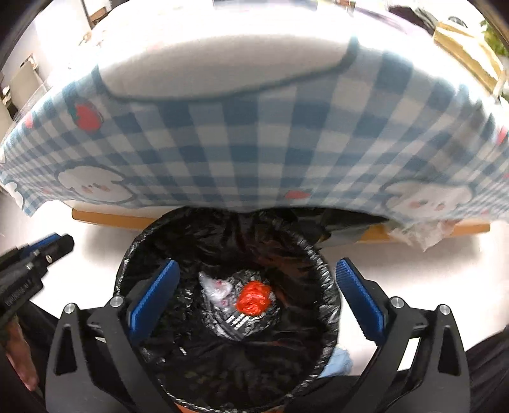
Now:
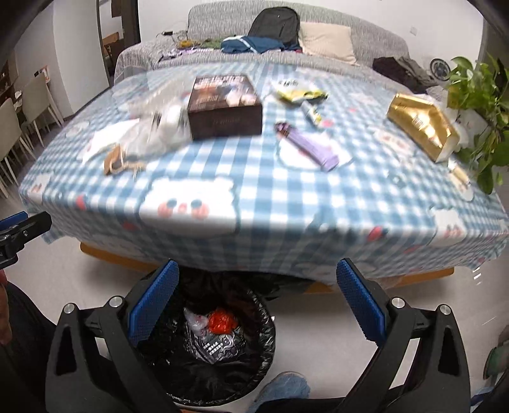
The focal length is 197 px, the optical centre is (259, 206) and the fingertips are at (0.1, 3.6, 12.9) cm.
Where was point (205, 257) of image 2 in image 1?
[241, 170]
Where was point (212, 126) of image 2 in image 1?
out of view
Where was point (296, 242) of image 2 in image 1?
[439, 115]
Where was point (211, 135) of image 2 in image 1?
out of view
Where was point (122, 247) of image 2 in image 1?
[98, 188]
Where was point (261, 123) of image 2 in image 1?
out of view
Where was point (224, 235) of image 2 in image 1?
[310, 76]
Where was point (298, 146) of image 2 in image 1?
[371, 14]
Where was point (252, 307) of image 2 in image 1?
[303, 264]
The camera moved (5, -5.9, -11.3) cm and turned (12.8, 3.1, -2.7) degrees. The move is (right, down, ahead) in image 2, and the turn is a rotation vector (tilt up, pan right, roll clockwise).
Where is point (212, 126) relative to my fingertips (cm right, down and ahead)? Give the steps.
Match in image 1: out of view, so can't triangulate
Estimated depth: about 21.8 cm
Right of the camera: about -5.7 cm
Down from the camera: about -9.7 cm
From the fingertips = (right, down, depth) - fingertips = (-5.7, -9.7, 21.8) - (0.1, 3.6, 12.9) = (-5.8, -13.3, 8.9) cm
Would the fingertips close on that exact spot? no
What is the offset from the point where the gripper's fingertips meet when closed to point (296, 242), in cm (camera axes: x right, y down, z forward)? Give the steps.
Match in image 1: (439, 115)
Lens distortion: too large to triangulate
Estimated depth: about 18.3 cm
Right of the camera: about 3.6 cm
Down from the camera: about 3.4 cm
From the fingertips = (right, down, depth) - fingertips = (3.6, 3.4, 18.3) - (0.1, 3.6, 12.9) = (3.5, -0.2, 5.4) cm
Would the fingertips close on that exact spot? no
